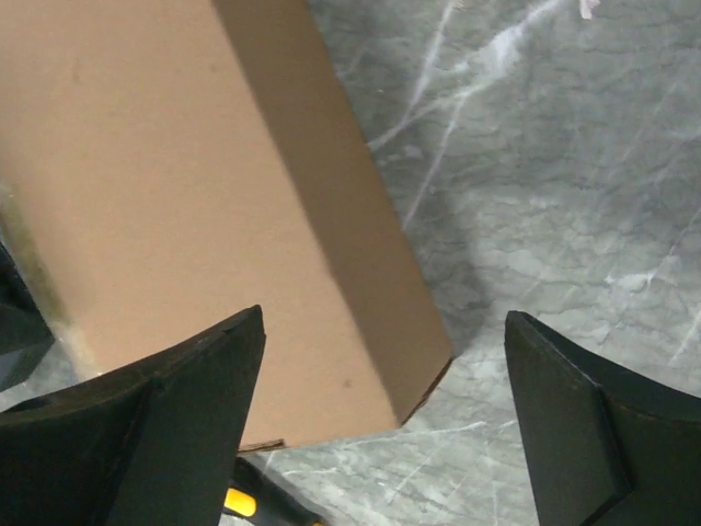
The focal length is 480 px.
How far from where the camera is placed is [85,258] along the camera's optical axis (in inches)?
9.49

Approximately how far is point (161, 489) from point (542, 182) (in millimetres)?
162

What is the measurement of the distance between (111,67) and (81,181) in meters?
0.06

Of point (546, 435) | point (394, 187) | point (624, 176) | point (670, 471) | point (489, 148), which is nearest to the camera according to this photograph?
point (670, 471)

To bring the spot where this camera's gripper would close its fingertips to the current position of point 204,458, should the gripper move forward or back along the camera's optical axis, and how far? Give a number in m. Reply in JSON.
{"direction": "back", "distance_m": 0.040}

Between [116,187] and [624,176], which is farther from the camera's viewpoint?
[116,187]

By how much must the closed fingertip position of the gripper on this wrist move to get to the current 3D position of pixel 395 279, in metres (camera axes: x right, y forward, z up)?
(0.008, 0.048, 0.011)

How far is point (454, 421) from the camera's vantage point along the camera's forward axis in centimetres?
23.6

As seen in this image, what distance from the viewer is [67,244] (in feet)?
0.80

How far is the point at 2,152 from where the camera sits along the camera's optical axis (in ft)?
0.83

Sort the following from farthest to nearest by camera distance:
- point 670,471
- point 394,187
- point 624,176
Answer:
point 394,187, point 624,176, point 670,471

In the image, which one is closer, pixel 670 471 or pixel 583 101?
pixel 670 471

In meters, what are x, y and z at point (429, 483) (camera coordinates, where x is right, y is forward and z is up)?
(0.044, 0.255, -0.120)

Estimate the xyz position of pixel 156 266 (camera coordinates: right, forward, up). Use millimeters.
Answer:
(-85, 220, -2)

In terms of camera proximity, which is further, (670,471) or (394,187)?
(394,187)

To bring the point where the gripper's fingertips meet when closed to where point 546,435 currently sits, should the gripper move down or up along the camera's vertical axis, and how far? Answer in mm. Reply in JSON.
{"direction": "down", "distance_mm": 20}

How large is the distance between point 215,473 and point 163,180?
0.13 metres

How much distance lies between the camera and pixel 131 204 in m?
0.22

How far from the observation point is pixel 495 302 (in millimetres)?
207

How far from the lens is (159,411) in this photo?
0.09 m

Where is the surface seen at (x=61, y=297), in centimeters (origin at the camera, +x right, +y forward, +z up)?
(-14.5, 25.7, -1.7)

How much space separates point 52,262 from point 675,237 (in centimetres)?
28.3

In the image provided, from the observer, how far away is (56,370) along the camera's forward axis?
42.6cm

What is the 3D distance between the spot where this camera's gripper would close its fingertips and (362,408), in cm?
4.9

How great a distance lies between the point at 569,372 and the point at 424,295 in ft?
0.41

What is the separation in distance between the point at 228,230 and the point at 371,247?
5.7 centimetres

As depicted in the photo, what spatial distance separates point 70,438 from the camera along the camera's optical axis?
0.07 metres
